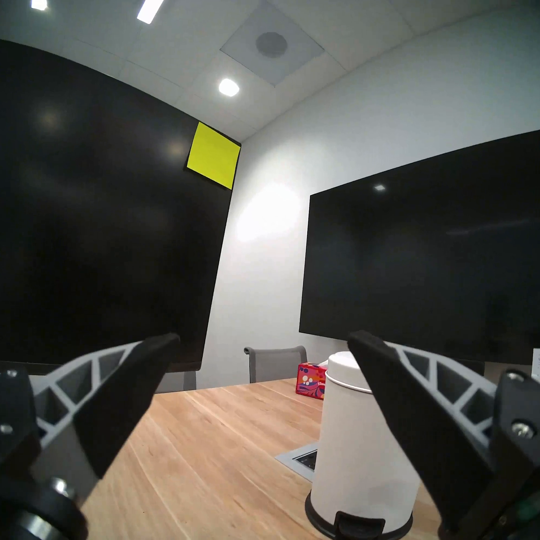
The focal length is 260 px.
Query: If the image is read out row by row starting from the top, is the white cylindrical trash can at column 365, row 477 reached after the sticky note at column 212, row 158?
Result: yes
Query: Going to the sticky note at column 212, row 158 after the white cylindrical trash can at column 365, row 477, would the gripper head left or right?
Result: left
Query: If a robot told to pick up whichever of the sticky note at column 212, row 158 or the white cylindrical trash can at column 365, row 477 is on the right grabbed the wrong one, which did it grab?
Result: the sticky note
